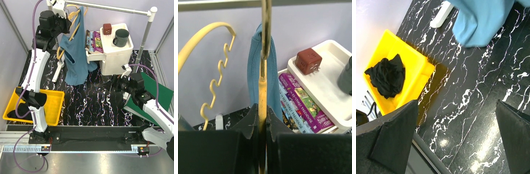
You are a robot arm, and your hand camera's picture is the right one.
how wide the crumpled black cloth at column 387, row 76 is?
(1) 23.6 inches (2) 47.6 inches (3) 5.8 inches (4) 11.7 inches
3
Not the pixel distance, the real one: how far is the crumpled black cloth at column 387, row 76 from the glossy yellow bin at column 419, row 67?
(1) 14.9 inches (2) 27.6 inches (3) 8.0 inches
3
